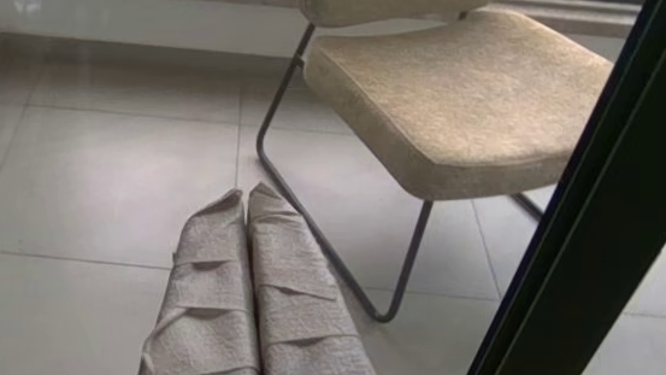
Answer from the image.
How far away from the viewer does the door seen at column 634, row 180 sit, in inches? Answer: 26.1 in
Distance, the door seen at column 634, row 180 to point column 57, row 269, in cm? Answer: 117.3 cm
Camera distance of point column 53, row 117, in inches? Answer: 76.0 in
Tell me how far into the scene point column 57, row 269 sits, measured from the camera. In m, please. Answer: 1.506 m
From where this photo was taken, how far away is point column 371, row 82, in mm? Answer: 1581 mm
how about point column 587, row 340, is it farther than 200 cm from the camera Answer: No
